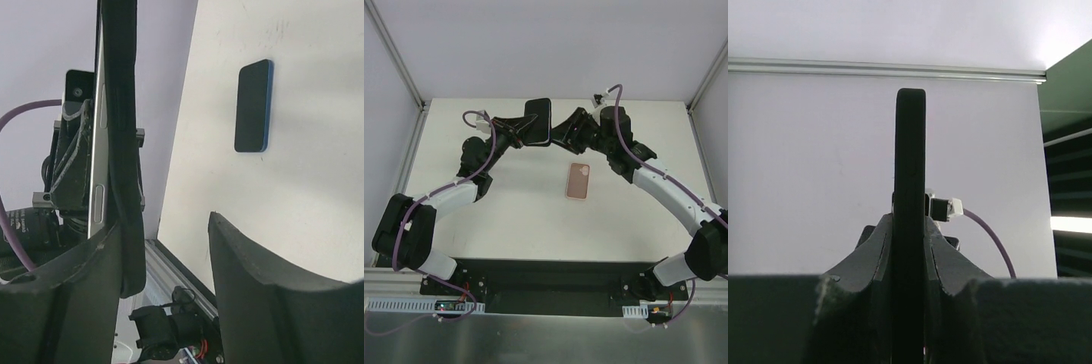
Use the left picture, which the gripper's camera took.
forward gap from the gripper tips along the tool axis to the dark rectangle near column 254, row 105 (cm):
32.2
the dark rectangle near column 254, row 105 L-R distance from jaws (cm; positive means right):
13.7
